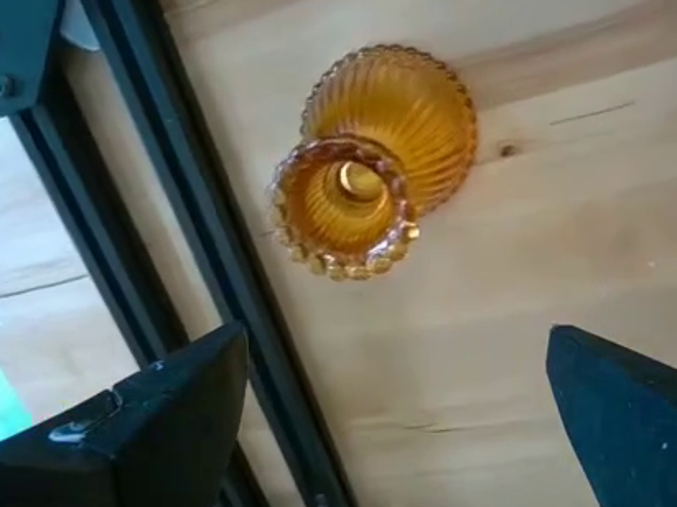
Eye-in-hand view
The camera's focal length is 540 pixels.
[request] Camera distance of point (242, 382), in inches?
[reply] It's about 4.1 in away.
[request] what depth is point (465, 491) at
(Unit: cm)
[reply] Somewhere near 27.9 cm.
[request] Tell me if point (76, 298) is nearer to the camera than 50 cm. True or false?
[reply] True
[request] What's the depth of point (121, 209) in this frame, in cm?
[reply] 25.0 cm.
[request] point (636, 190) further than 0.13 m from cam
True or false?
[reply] True
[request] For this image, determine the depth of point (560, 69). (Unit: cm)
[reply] I'd estimate 18.7 cm.
